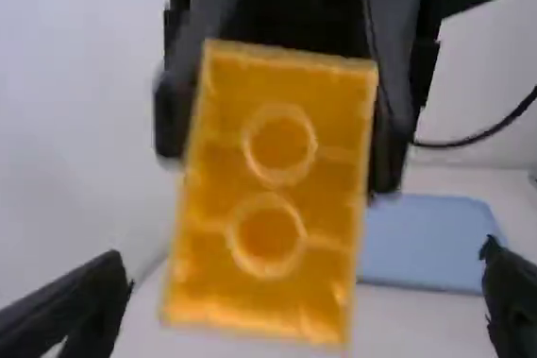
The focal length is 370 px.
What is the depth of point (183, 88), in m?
0.066
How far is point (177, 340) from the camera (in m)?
0.472
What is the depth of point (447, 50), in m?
0.853
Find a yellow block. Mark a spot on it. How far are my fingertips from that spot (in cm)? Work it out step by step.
Where the fingertips would meet: at (305, 268), depth ≈ 9.5 cm
Yellow block: at (273, 196), depth ≈ 6.3 cm
Ahead = object depth - fingertip depth = 6.3 - 9.5 = -3.2 cm
Right of the fingertips ≈ -0.6 cm
Down from the fingertips ≈ -2.4 cm
Total distance = √(ahead² + right² + down²) = √((-3.2)² + (-0.6)² + (-2.4)²) = 4.0 cm
